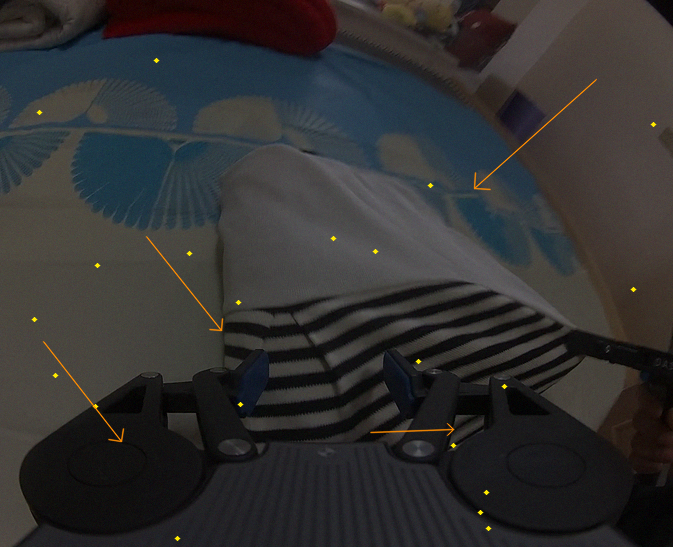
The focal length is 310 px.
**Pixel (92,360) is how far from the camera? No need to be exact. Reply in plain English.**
Pixel (92,360) has a depth from the camera of 182 millimetres.

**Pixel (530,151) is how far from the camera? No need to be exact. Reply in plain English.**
Relative to the camera, pixel (530,151) sits at a depth of 1304 millimetres.

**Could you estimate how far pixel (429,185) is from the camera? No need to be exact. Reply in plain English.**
Relative to the camera, pixel (429,185) sits at a depth of 538 millimetres.

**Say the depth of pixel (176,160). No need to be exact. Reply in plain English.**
Relative to the camera, pixel (176,160) sits at a depth of 312 millimetres.

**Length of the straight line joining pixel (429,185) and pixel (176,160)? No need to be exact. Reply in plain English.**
Pixel (429,185) and pixel (176,160) are 420 millimetres apart.

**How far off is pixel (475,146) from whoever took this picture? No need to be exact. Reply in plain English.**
From the viewpoint of this photo, pixel (475,146) is 815 millimetres away.

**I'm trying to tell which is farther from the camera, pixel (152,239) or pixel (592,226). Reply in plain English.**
Of pixel (152,239) and pixel (592,226), the one with the larger depth is pixel (592,226).

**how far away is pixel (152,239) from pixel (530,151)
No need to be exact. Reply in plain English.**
The 3D distance between pixel (530,151) and pixel (152,239) comes to 1704 millimetres.

